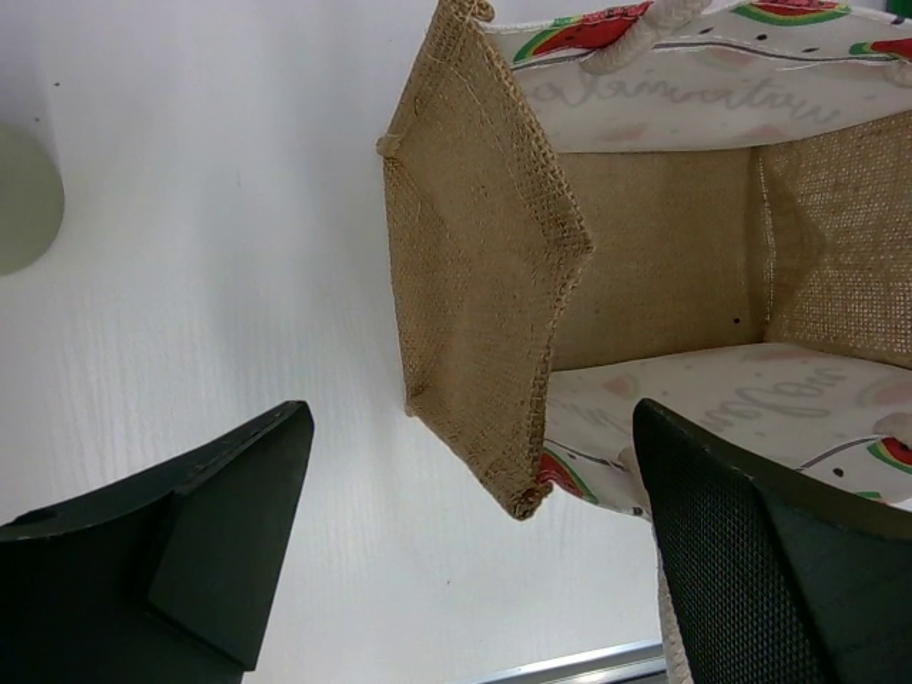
**Question:** would 24 cm of forward travel leave the gripper short of the bag near (691,210)
Return a boolean.
**Answer:** false

**Question:** How far must I translate sideways so my jaws align with the bag near (691,210), in cm? No need to be exact.
**Answer:** That's 13 cm right.

